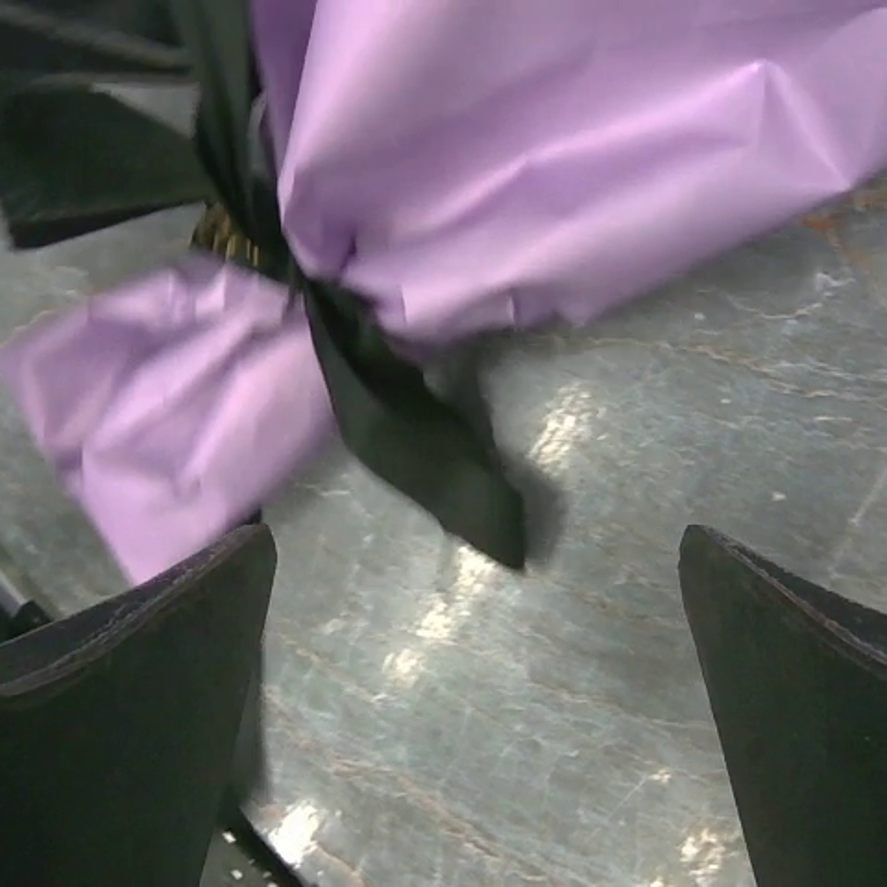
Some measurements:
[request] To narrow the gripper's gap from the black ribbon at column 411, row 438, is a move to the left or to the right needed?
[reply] left
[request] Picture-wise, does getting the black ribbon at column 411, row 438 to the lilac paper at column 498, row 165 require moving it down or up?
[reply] up
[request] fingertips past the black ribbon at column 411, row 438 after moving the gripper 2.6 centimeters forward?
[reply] no
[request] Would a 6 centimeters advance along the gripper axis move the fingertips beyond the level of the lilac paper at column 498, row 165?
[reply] no
